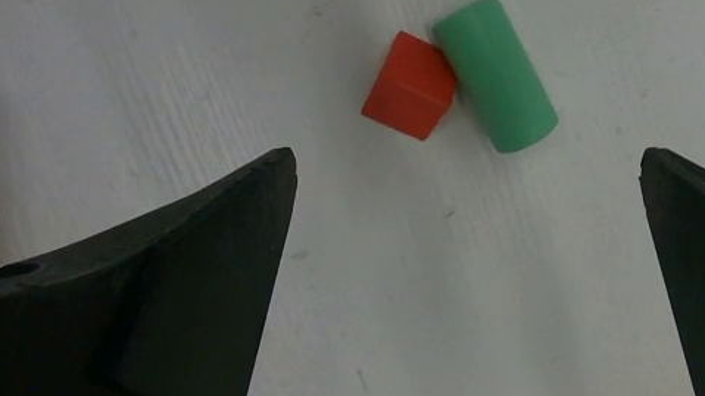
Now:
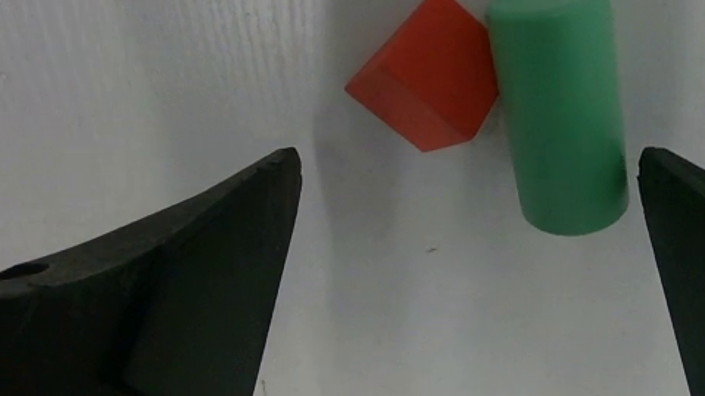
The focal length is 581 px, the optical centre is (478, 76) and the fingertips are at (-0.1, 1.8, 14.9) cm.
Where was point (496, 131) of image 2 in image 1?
[465, 110]
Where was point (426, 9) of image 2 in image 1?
[397, 45]
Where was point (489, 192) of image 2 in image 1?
[475, 155]
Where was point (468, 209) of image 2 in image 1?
[466, 174]
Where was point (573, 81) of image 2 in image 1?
[496, 49]
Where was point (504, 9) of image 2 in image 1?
[444, 24]
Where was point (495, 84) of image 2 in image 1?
[453, 76]
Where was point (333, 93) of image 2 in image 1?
[354, 119]
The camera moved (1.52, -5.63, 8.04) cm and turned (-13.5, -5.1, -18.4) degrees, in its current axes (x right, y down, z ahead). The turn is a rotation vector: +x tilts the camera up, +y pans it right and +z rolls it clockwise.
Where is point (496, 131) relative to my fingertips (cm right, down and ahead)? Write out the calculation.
In image 1: (465, 110)
Lens distortion: small
With the camera's turn undone = (465, 110) rotated by (13.5, 5.1, 18.4) degrees = (528, -23)
Parallax in y = -23 - 131 = -154 px
Pixels from centre = -23 - 76 = -99 px
Depth = (focal length * move down - pixels from centre * move ahead) / parallax = (581 * (-5.63) - (-99) * 8.04) / (-154) = (-3271.03 - (-795.96)) / (-154) = -2475.07 / (-154) = 16.1 cm
Right of the camera = (x - centre x) * depth / focal length = (496 - 478) * 16.1 / 581 = 0.5 cm
Down from the camera = (y - centre y) * depth / focal length = (131 - 76) * 16.1 / 581 = 1.5 cm
Offset = (right, down, depth) - fingertips = (0.5, 1.5, 16.1) - (-0.1, 1.8, 14.9) = (0.6, -0.3, 1.2) cm
Would closing now pinch that exact spot? maybe
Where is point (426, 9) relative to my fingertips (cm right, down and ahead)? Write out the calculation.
In image 1: (397, 45)
Lens distortion: small
With the camera's turn undone = (397, 45) rotated by (13.5, 5.1, 18.4) degrees = (483, -111)
Parallax in y = -111 - 9 = -120 px
Pixels from centre = -111 - 76 = -187 px
Depth = (focal length * move down - pixels from centre * move ahead) / parallax = (581 * (-5.63) - (-187) * 8.04) / (-120) = (-3271.03 - (-1503.48)) / (-120) = -1767.55 / (-120) = 14.7 cm
Right of the camera = (x - centre x) * depth / focal length = (426 - 478) * 14.7 / 581 = -1.3 cm
Down from the camera = (y - centre y) * depth / focal length = (9 - 76) * 14.7 / 581 = -1.7 cm
Offset = (right, down, depth) - fingertips = (-1.3, -1.7, 14.7) - (-0.1, 1.8, 14.9) = (-1.2, -3.5, -0.2) cm
Would closing now pinch that exact spot? no
